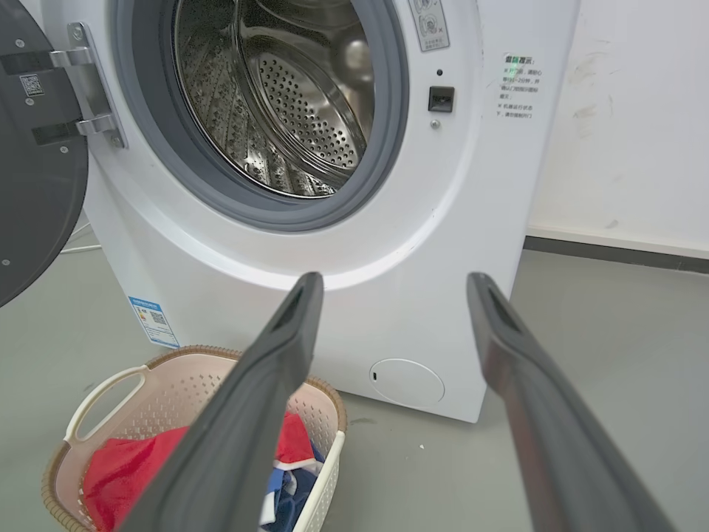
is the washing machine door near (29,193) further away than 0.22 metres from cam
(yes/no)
yes

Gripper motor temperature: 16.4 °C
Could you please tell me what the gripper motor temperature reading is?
The gripper motor temperature reading is 16.4 °C.

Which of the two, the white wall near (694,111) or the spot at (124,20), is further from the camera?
the white wall near (694,111)

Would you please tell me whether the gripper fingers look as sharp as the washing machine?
No, the gripper fingers look blurrier than the washing machine, especially towards the bottom of the photo.

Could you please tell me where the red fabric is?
In the basket on the floor

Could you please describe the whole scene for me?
A white front-loading washing machine stands on a grey floor with its round door open, showing an empty metal drum. A light-coloured basket holding red and blue fabric sits on the floor in front of it. Two dark grey gripper fingers reach into the view from the bottom.

